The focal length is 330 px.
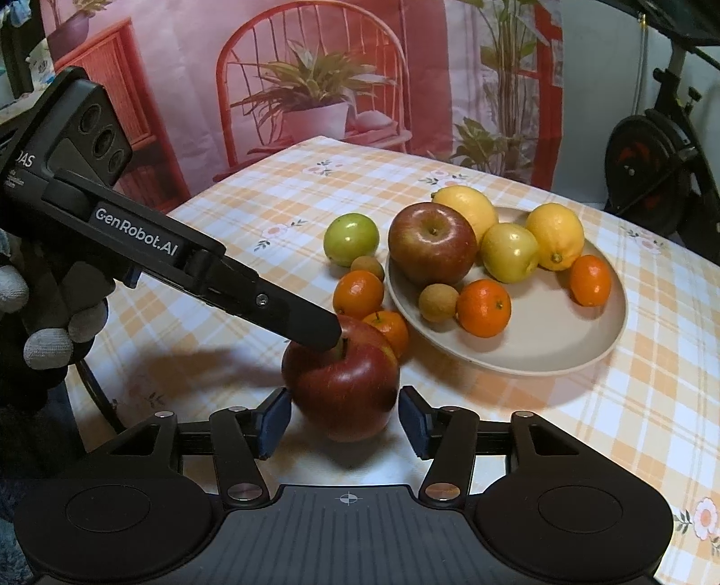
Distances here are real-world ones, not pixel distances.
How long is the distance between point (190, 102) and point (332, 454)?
68.6 cm

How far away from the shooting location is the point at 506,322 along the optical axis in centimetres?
19.8

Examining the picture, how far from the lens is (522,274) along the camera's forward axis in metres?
0.225

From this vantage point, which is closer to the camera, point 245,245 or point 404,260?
point 404,260

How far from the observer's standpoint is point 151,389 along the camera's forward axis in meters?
0.230

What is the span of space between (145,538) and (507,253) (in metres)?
0.252

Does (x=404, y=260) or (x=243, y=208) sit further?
(x=243, y=208)

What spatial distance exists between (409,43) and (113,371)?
777 mm

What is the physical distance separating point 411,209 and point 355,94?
542 mm

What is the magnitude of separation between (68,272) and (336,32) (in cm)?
67.1

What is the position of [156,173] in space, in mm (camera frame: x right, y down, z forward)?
(-410, -307, 601)

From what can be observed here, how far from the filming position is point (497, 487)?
0.175ft

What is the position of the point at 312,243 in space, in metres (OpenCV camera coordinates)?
(-0.033, -0.072, 0.334)

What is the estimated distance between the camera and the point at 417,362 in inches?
8.51

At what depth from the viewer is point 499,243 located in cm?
22.8

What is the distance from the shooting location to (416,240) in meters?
0.218

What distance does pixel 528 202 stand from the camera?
13.56 inches

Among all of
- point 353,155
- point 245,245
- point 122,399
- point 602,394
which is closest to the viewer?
point 602,394

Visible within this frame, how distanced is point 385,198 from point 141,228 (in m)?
0.331

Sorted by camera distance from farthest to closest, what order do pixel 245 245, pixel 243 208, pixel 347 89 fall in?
pixel 347 89 → pixel 243 208 → pixel 245 245

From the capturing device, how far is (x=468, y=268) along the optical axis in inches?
8.88

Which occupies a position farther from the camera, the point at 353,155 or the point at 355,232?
the point at 353,155

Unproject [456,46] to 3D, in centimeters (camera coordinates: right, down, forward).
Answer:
(25.3, -61.0, 54.9)
